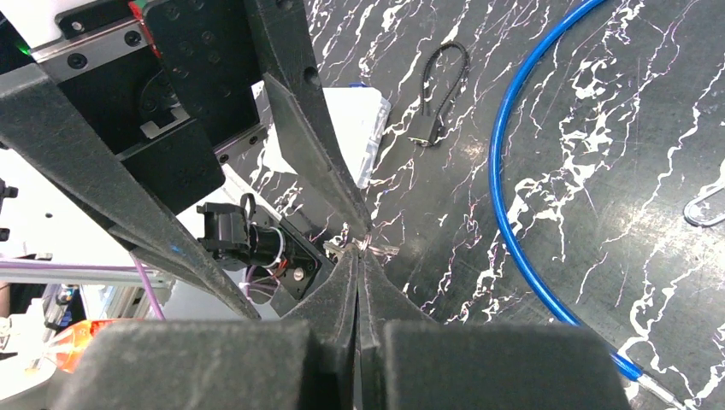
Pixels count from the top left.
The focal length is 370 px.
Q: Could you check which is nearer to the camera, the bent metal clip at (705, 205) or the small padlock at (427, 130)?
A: The bent metal clip.
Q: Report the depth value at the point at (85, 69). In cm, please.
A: 12.7 centimeters.
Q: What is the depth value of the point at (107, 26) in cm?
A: 12.8 centimeters.
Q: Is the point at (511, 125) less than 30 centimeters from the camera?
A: No.
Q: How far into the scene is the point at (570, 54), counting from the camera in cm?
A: 38.3 centimeters.
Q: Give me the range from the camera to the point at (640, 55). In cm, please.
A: 34.4 centimeters.
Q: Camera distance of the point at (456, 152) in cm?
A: 44.3 centimeters.
